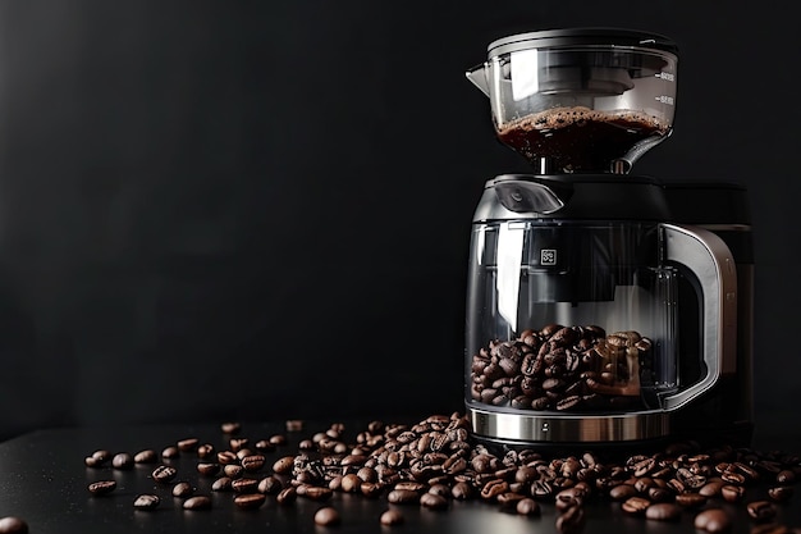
Measured from the camera, the metal base of carafe near (570,427) is 4 feet away.
The transparent hopper sits 4 feet from the camera.
From where the picture was taken, the carafe handle is about 4 feet away.
The distance between the camera and the coffee maker comes out to 4 feet.
The depth of the spot at (55,110) is 5 feet.
